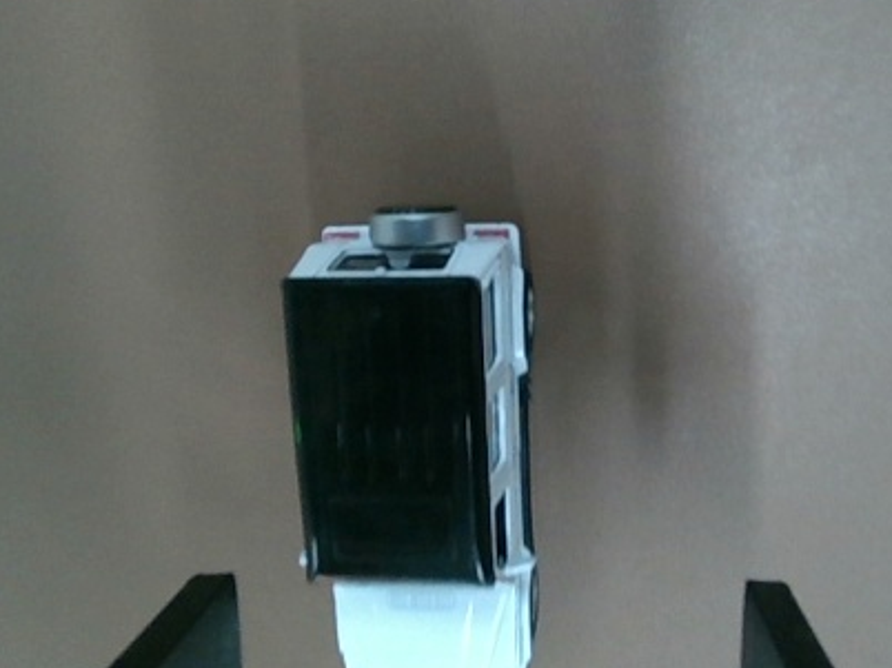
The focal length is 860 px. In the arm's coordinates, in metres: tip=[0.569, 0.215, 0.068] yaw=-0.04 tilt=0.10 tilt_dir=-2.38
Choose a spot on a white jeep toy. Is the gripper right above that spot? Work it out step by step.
White jeep toy: at (411, 462)
Spot straight below the gripper: (522, 500)
Error right in the image ~ -0.023 m
Error up in the image ~ 0.017 m
Image right, in the arm's axes = (cos(yaw), sin(yaw)) = (cos(-0.04), sin(-0.04)) = (0.999, -0.040)
Image up, in the arm's axes = (-sin(yaw), cos(yaw)) = (0.040, 0.999)
Move = error right * image right + error up * image up = -0.023 * (0.999, -0.040) + 0.017 * (0.040, 0.999) = (-0.022, 0.018) m
Goal = tip + move = (0.569, 0.215) + (-0.022, 0.018) = (0.547, 0.233) m
Length of the move = sqrt((-0.022)**2 + 0.018**2) = 0.028 m
Lined up (within 0.02 m)? 0.028 >= 0.02, so no
